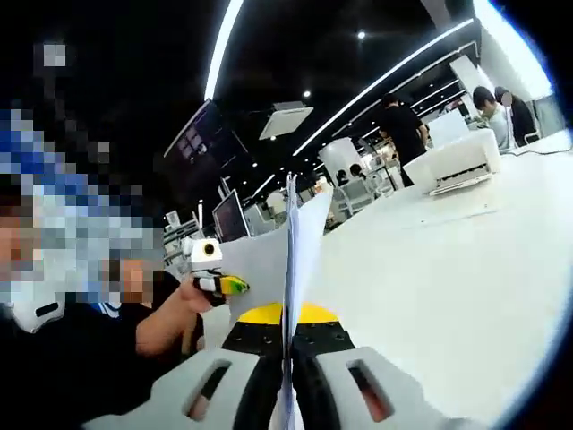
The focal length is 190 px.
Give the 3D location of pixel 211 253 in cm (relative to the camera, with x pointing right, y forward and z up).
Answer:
(-15.1, 35.3, -7.0)

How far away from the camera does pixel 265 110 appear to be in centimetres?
290.9

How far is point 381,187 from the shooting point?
1015 mm

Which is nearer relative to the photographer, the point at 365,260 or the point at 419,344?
the point at 419,344

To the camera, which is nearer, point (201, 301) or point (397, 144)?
point (201, 301)

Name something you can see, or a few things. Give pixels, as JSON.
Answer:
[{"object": "table", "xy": [466, 269]}, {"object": "papers", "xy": [291, 255]}, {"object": "printer", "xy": [452, 161]}]

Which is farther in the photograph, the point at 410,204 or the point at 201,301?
the point at 410,204

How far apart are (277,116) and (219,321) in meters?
3.24

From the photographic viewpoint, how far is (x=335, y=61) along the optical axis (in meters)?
2.30

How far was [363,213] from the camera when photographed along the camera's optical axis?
2.995 feet

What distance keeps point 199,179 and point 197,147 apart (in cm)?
17.5

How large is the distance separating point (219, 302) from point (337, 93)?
431.4cm

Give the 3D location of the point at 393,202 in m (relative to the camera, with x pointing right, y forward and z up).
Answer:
(0.506, 0.797, 0.072)

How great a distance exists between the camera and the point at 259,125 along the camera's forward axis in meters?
3.37

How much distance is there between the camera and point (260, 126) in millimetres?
3309

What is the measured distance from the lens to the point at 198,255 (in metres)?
0.34

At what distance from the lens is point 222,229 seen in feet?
3.35

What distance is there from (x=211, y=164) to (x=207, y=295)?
0.71 metres
